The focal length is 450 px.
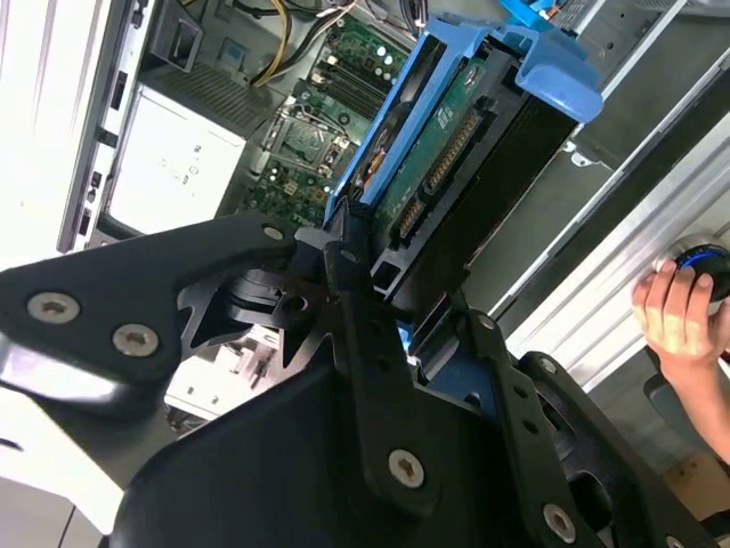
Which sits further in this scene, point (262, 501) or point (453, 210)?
point (453, 210)

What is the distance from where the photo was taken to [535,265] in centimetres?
34.9

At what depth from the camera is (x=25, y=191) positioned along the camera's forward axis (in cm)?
52.8

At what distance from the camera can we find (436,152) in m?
0.128

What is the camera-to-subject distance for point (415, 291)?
0.138 metres

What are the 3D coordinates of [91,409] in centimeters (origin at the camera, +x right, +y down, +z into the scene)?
(-3.8, 1.9, 6.2)

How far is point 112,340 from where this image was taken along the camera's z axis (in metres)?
0.064

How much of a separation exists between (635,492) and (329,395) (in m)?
0.062

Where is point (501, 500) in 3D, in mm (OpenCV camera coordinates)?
(22, 37, 72)

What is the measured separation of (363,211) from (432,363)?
0.062 m

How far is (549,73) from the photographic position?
10.1cm

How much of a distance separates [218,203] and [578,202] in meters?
0.276

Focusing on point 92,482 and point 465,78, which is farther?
point 465,78

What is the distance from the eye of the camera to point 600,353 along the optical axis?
60.9 cm

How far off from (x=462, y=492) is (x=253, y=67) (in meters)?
0.447

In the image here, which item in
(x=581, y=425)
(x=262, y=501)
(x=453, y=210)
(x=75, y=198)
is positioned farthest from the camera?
(x=75, y=198)

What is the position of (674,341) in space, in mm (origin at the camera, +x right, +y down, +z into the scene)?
(358, 80, 515)

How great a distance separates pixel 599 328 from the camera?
1.926 ft

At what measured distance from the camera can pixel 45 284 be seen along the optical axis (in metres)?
0.067

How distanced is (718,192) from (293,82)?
0.464 m

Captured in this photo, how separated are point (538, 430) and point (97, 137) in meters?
0.339

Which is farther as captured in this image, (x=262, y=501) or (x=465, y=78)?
(x=465, y=78)

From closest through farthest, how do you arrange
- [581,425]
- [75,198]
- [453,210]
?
[581,425] → [453,210] → [75,198]
